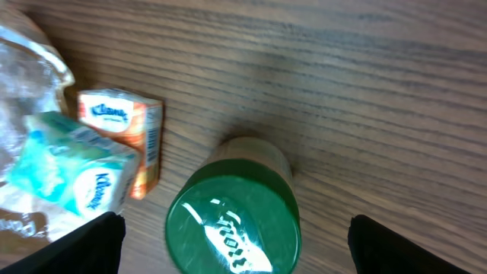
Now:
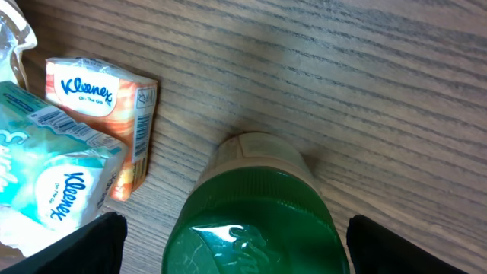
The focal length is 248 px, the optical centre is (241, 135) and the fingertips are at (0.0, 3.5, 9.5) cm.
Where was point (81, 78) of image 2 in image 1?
[105, 104]
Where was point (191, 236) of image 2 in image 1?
[183, 209]
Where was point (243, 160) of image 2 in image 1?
[225, 155]
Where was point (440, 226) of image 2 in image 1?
[416, 208]
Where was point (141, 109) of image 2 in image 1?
[150, 124]
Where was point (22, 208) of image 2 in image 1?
[66, 204]
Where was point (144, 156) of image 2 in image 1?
[155, 162]
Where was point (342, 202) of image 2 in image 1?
[324, 191]
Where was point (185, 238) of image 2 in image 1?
[179, 210]
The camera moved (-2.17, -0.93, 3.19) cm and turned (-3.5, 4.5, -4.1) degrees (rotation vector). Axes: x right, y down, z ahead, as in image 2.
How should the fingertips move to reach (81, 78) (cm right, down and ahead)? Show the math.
In image 1: (105, 104)
Lens distortion: small
Corrected for the turn = (105, 104) rotated by (3.5, -4.5, 4.1) degrees = (80, 76)
Parallax in y = 76 − 78 = -2 px, too small to triangulate
Depth by eye ≈ 13.2 cm
Right of the camera = (x − centre x) × depth / focal length = (81 − 241) × 13.2 / 248 = -8.5 cm
Down from the camera = (y − centre y) × depth / focal length = (78 − 135) × 13.2 / 248 = -3.0 cm
From the fingertips = (right, down, depth) − fingertips = (-8.5, -3.0, 13.2) − (0.0, 3.5, 9.5) = (-8.5, -6.5, 3.7) cm
Would closing now pinch that exact spot? no
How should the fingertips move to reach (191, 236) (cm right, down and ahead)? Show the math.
In image 1: (183, 209)
Lens distortion: small
Corrected for the turn = (183, 209) rotated by (3.5, -4.5, 4.1) degrees = (158, 189)
Parallax in y = 189 − 236 = -47 px
Pixels from centre = 189 − 135 = 54 px
Depth = (focal length × move down − pixels from centre × move ahead) / parallax = (248 × (-0.93) − 54 × 3.19) / (-47) = (-230.64 − 172.26) / (-47) = -402.9 / (-47) = 8.6 cm
Right of the camera = (x − centre x) × depth / focal length = (191 − 241) × 8.6 / 248 = -1.7 cm
Down from the camera = (y − centre y) × depth / focal length = (236 − 135) × 8.6 / 248 = 3.5 cm
From the fingertips = (right, down, depth) − fingertips = (-1.7, 3.5, 8.6) − (0.0, 3.5, 9.5) = (-1.7, 0.0, -0.9) cm
Would closing now pinch that exact spot? yes
